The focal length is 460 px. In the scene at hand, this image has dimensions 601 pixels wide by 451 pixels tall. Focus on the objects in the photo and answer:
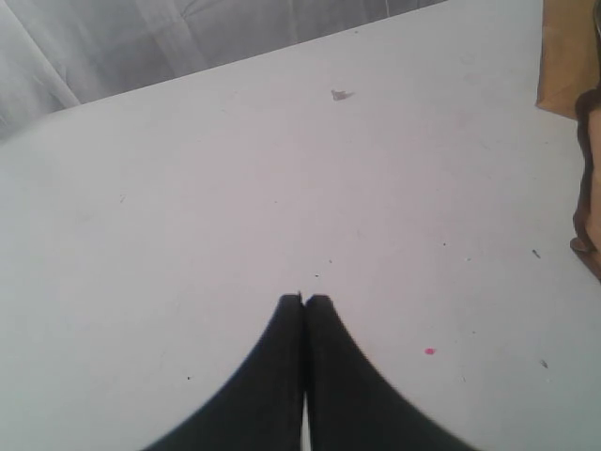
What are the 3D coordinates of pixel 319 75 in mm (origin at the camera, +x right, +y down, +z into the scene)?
(26, -160, 576)

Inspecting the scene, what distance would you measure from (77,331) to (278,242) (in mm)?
157

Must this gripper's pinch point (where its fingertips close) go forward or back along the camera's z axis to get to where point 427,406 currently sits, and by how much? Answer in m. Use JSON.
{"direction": "forward", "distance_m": 0.106}

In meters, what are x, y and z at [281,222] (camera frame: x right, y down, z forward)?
(-0.014, 0.014, 0.369)

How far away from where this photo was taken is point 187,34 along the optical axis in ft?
2.338

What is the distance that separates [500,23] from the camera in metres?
0.546

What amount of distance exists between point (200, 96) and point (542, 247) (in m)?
0.483

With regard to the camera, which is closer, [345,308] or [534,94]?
[345,308]

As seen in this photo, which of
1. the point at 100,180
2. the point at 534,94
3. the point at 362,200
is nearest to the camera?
the point at 362,200

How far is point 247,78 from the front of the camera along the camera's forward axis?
0.639 meters

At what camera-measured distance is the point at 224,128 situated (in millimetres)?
533

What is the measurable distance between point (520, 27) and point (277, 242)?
390mm

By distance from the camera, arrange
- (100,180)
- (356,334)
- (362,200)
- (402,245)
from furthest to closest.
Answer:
1. (100,180)
2. (362,200)
3. (402,245)
4. (356,334)

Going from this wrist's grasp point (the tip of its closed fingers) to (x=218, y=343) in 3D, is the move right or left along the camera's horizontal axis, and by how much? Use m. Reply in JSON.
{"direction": "left", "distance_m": 0.052}

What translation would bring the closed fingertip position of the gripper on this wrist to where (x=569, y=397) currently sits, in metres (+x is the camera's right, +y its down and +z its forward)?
(0.121, 0.056, 0.092)

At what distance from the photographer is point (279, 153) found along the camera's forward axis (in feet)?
1.488

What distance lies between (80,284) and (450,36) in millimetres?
482

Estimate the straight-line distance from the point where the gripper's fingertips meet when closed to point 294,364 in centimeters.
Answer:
3.6

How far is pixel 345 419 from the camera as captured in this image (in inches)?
2.61

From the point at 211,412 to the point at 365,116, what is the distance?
421 millimetres

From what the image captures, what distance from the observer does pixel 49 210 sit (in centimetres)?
49.1

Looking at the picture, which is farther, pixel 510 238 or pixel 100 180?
pixel 100 180

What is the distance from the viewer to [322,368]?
0.082 metres

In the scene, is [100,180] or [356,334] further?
[100,180]

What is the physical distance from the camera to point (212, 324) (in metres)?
0.304

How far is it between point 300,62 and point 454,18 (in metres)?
0.205

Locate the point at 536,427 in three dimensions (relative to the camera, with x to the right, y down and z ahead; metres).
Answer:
(0.105, 0.098, 0.206)
